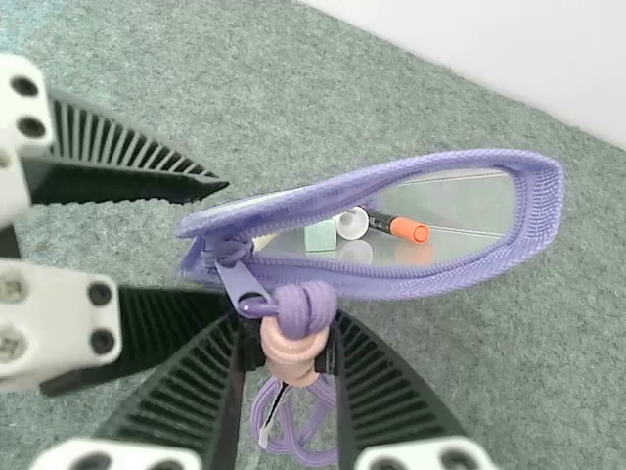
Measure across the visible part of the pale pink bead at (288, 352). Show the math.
Actual span ≈ 1.5 cm
Edges: (263, 347), (315, 358)
Span in the image = √((315 - 263)² + (358 - 347)²) = 53 px
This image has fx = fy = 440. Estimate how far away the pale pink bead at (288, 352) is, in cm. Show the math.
Depth = focal length × actual span / span in the image = 440 × 1.5 / 53 = 12.5 cm
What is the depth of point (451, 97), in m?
0.41
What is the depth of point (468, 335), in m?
0.31
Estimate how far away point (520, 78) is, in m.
0.43
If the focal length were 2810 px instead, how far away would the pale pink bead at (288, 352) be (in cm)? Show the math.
Depth = focal length × actual span / span in the image = 2810 × 1.5 / 53 = 79.5 cm
